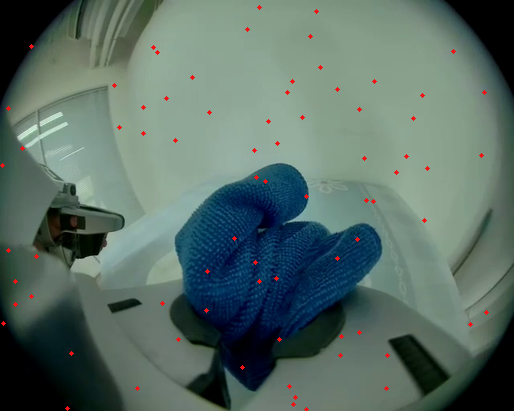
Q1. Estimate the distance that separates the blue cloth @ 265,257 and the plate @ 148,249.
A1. approximately 30.8 cm

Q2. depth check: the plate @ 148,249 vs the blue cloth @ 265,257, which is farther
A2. the plate

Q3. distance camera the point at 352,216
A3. approximately 23.0 cm

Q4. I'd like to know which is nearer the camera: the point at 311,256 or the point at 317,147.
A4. the point at 311,256

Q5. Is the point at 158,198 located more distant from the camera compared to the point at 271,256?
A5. yes

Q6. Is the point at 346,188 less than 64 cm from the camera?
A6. yes

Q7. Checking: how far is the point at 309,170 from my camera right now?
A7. approximately 44.4 cm

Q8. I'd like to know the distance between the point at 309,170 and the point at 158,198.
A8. approximately 133.4 cm

